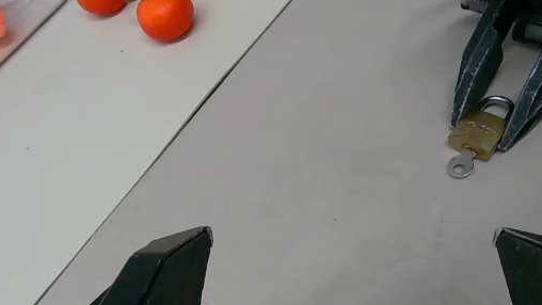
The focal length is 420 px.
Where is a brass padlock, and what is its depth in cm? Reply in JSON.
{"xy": [477, 134], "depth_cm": 21.6}
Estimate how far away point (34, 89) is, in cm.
33.1
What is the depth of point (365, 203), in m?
0.22
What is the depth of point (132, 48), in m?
0.33
